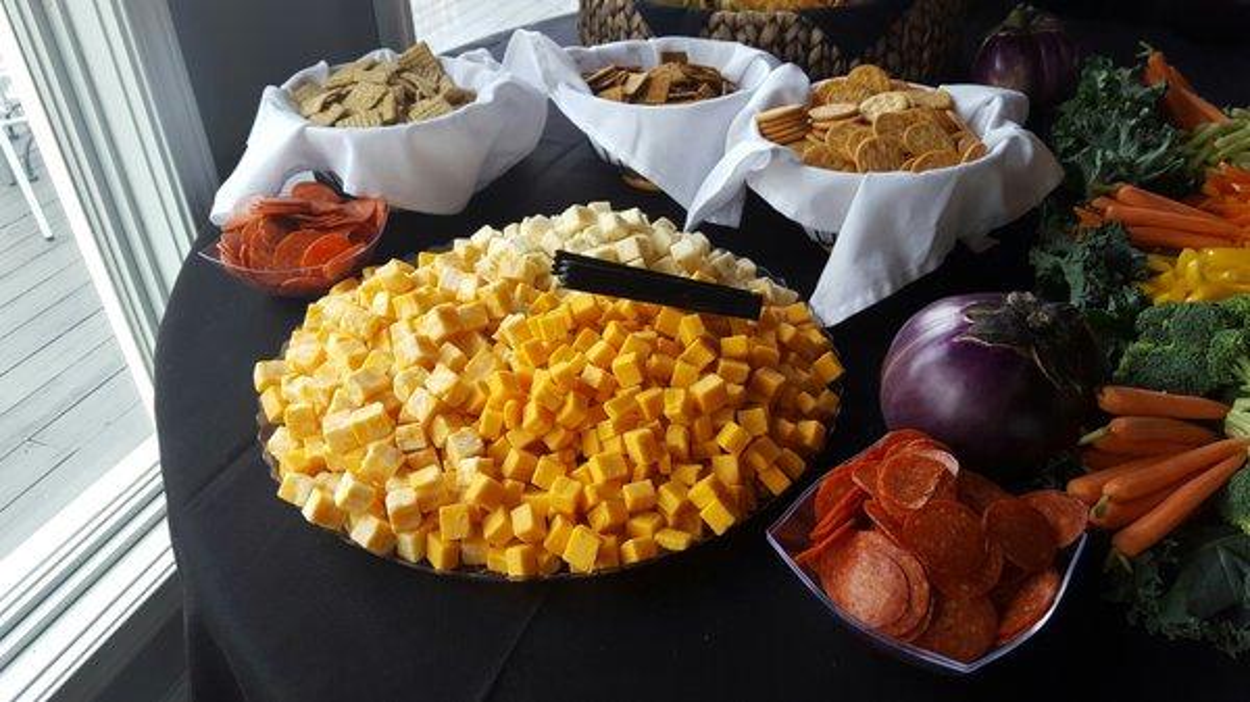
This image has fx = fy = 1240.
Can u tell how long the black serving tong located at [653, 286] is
0.147 metres
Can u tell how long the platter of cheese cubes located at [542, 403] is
0.398 metres
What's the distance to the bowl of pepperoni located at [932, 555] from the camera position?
0.743 metres
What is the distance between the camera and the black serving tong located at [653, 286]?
0.861 metres
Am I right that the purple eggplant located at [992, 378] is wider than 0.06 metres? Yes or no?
Yes
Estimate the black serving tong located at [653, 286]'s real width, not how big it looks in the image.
0.020 metres
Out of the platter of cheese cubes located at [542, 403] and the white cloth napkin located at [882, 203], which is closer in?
The platter of cheese cubes
